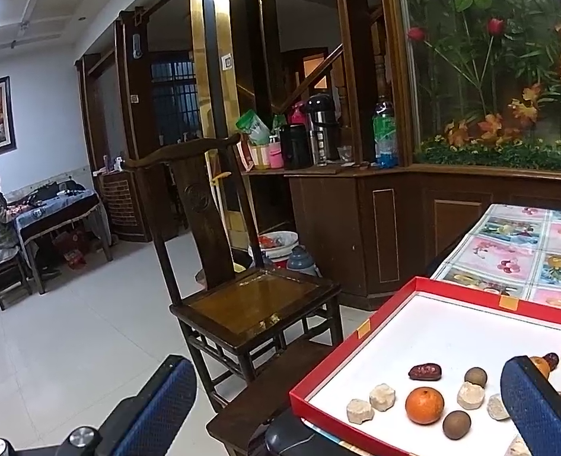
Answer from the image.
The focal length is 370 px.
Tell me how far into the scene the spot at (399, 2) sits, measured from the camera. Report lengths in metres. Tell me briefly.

About 1.42 meters from the camera.

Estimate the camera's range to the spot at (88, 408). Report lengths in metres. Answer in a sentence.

It's roughly 1.42 meters from the lens.

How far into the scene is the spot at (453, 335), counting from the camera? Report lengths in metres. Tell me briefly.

0.37 meters.

